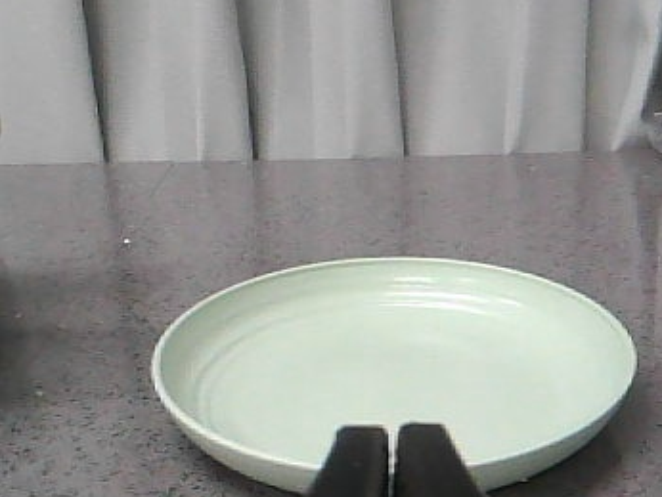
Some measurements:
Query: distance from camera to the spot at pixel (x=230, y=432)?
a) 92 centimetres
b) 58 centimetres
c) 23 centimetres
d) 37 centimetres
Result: d
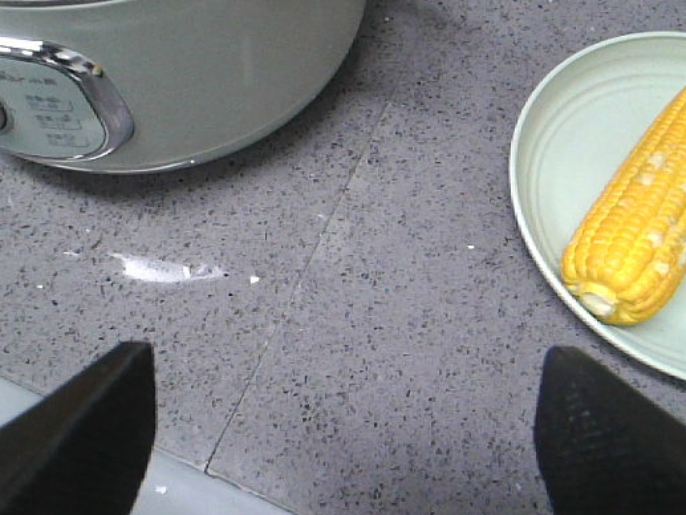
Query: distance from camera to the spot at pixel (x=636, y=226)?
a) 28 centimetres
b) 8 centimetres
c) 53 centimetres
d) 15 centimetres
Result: a
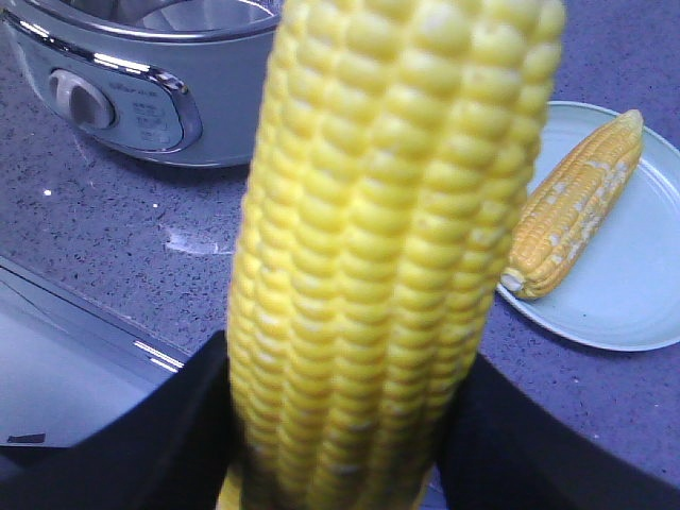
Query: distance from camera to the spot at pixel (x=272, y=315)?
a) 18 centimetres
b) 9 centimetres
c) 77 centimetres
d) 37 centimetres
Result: b
